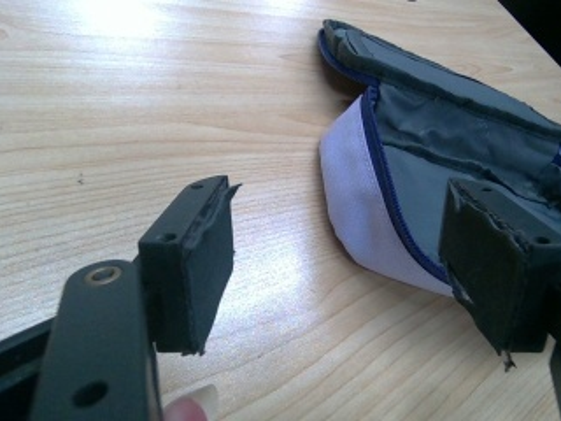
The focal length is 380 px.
As far as I can tell, the spot at pixel 390,383 is 16.4 cm from the camera.
As far as I can tell, the case seen at 433,176 is 24.3 cm from the camera.
As far as I can tell, the spot at pixel 514,178 is 27.6 cm from the camera.
As far as I can tell, the spot at pixel 88,271 is 7.8 cm from the camera.
